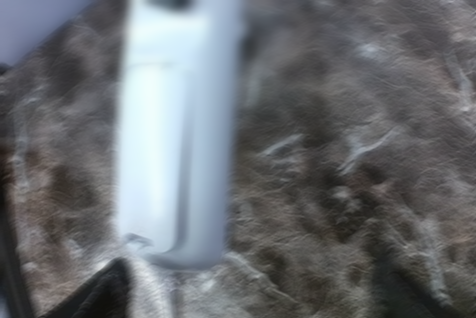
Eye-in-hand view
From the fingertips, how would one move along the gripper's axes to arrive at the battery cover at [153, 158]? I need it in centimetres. 3.1 to the left; 3.4 up; 1.9 forward
